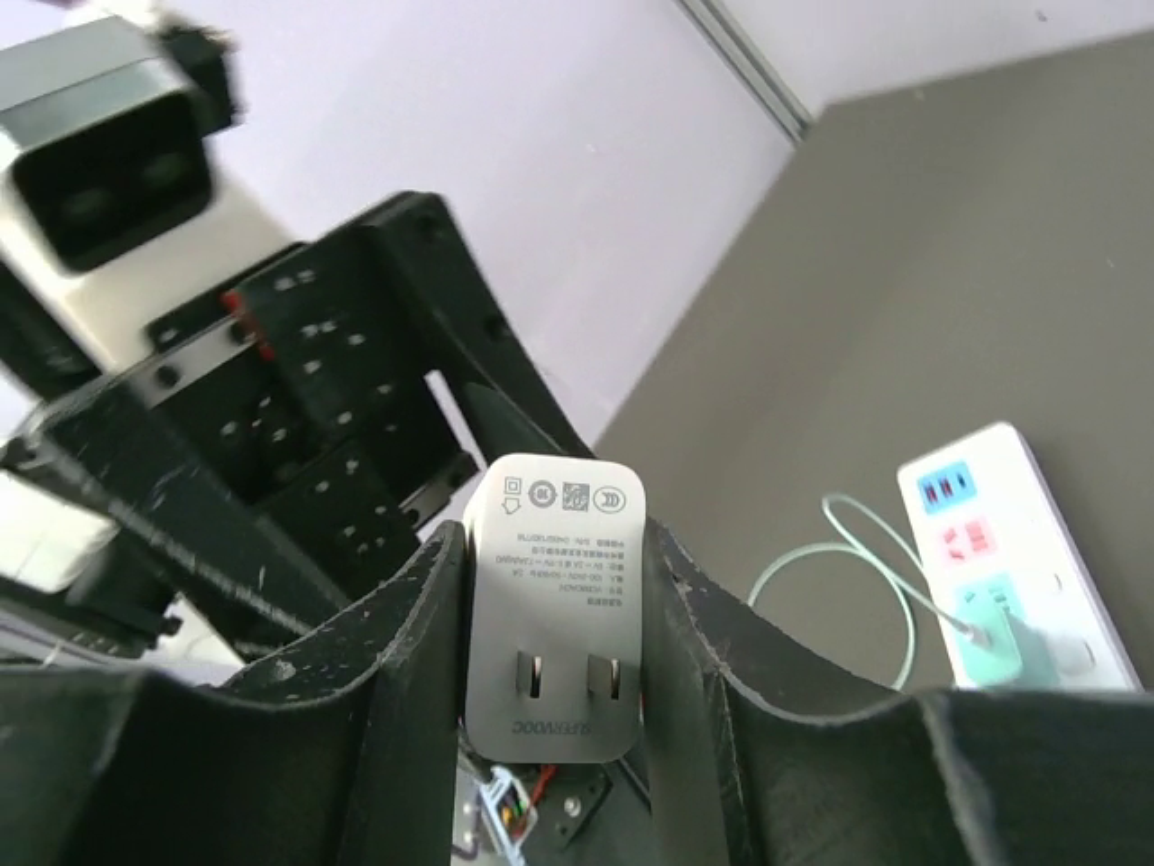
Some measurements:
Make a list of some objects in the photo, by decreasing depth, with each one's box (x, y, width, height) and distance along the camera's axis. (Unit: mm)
white cable: [746, 493, 235, 198]; 524 mm
white power strip: [898, 422, 243, 267]; 428 mm

